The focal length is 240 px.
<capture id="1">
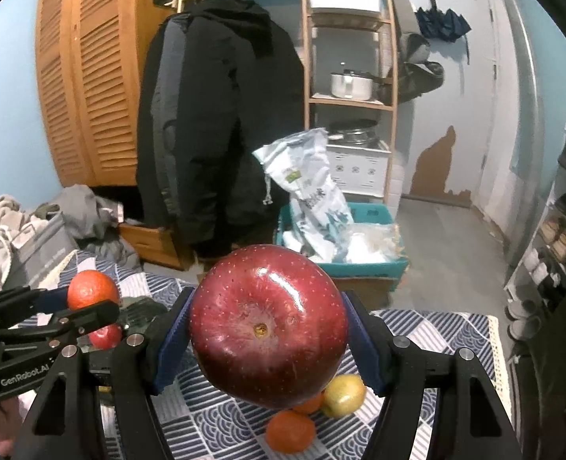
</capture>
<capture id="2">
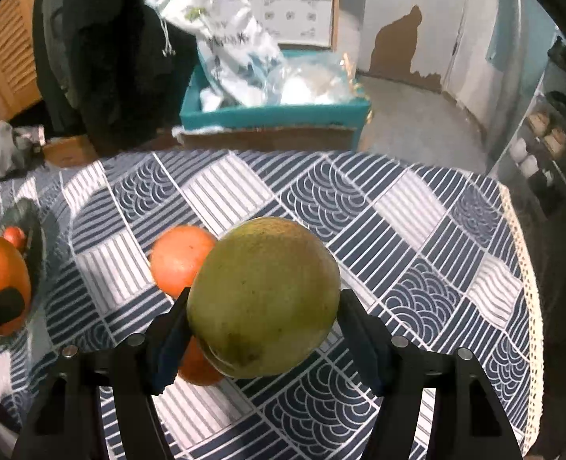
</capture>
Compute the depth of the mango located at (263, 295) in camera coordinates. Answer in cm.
8.5 centimetres

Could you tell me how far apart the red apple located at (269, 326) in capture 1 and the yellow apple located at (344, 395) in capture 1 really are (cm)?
27.6 centimetres

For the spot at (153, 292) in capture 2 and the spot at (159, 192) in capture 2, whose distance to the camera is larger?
the spot at (159, 192) in capture 2

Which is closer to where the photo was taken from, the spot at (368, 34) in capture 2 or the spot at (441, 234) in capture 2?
the spot at (441, 234) in capture 2

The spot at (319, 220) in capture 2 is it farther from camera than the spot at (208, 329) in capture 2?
yes

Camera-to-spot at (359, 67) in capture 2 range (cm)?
123.3 centimetres

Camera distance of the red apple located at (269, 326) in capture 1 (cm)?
7.8 centimetres

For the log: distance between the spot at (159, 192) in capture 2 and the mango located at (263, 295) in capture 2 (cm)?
22.3 centimetres

